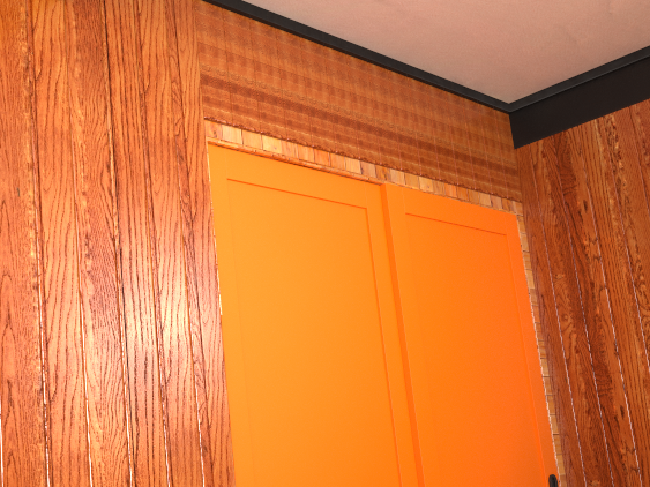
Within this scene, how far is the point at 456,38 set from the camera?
382 cm

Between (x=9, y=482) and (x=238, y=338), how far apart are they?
2.88 feet

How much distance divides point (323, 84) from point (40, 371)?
1.57 m

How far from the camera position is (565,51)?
13.2 feet

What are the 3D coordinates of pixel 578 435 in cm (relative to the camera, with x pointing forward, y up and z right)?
(410, -78, 103)

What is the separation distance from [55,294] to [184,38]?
980mm

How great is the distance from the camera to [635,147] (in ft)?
13.4

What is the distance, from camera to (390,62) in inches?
154

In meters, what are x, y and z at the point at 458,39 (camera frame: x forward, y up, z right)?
(3.83, 0.76, 0.50)

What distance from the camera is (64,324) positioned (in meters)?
2.58

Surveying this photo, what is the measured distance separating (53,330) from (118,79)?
78 cm

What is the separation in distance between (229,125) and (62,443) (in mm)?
1170

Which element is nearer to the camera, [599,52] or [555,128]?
[599,52]

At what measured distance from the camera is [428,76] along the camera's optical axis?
161 inches

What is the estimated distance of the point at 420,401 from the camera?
11.7 feet

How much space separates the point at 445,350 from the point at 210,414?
3.92ft

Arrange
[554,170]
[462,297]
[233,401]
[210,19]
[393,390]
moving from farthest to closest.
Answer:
[554,170] → [462,297] → [393,390] → [210,19] → [233,401]

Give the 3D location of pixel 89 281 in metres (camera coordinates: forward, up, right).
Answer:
(2.67, -0.10, -0.61)

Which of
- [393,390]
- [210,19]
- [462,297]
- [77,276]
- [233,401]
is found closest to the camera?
[77,276]

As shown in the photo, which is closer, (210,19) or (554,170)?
(210,19)

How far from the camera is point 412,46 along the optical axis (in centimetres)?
385

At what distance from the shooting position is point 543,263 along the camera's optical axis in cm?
431

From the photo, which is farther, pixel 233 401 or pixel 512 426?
pixel 512 426
